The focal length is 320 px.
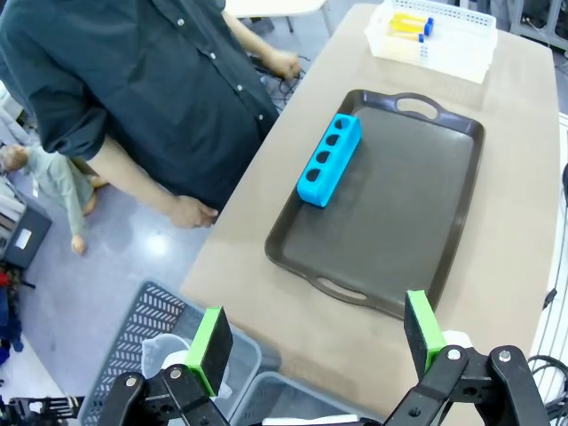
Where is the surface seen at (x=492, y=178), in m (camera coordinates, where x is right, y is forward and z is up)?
(0.372, 0.494, 0.070)

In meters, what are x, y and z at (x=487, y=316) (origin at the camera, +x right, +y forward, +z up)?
(0.310, 0.410, -0.151)

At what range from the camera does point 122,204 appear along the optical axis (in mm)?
2022

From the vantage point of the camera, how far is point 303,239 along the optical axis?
54.2cm

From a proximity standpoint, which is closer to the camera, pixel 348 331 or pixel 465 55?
pixel 348 331

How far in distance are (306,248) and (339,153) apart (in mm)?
170

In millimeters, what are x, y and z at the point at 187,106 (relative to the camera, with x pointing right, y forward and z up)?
(-194, 595, 223)

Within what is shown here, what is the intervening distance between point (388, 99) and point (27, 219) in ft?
8.764

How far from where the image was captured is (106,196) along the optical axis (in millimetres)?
2114

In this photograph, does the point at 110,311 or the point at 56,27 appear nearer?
the point at 56,27

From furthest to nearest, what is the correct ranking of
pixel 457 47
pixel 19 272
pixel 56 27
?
pixel 19 272 → pixel 457 47 → pixel 56 27

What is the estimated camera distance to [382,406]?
1.316 feet

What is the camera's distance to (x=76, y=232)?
75.08 inches

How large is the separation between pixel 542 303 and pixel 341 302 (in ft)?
1.116

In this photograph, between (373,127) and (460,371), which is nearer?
(460,371)

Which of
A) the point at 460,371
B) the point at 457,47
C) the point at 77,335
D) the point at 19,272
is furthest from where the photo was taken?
the point at 19,272

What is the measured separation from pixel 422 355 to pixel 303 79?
0.715 meters

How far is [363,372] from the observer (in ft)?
1.417

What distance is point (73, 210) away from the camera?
187.9cm

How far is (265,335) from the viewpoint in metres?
0.494

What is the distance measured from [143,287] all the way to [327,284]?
286mm

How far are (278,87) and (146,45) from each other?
5.288 feet

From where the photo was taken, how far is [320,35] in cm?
214.8
